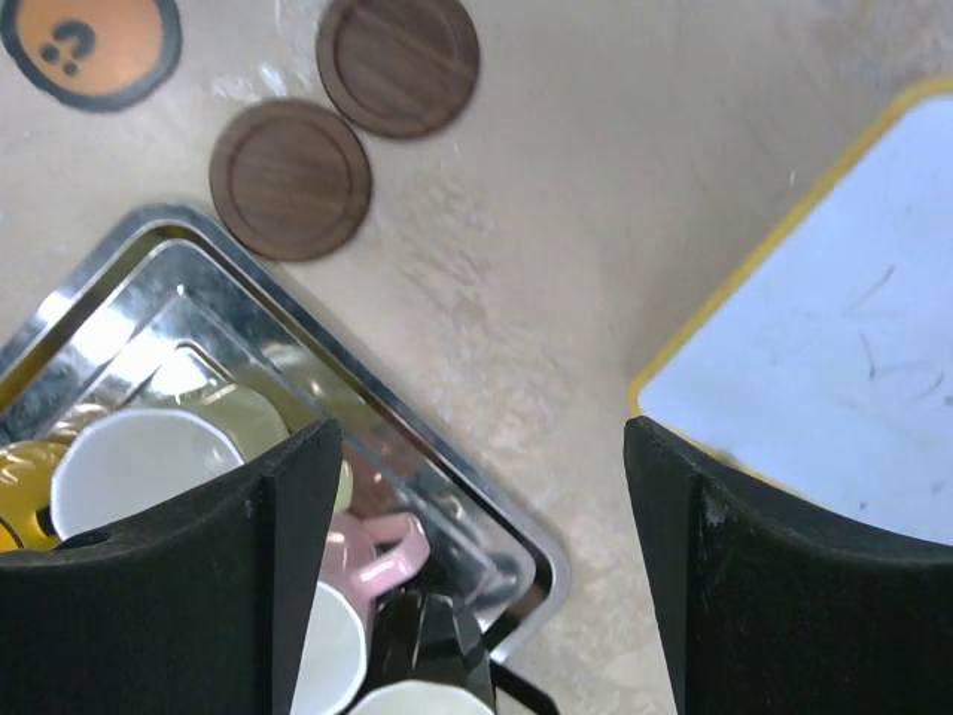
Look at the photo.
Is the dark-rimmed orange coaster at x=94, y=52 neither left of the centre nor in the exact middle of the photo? no
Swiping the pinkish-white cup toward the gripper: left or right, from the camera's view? right
